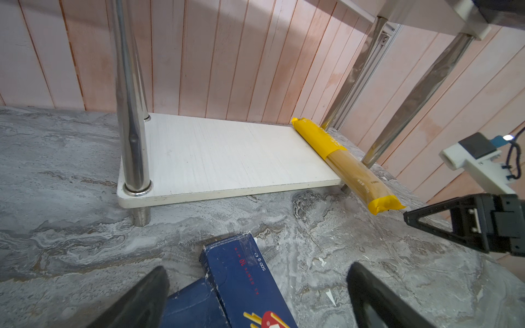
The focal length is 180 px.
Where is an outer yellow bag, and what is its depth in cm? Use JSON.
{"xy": [374, 194], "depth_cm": 34.2}
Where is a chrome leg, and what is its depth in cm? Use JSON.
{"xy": [442, 67], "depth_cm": 31.0}
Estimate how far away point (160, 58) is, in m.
0.434
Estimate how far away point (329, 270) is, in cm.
29.7
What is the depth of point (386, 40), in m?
0.683
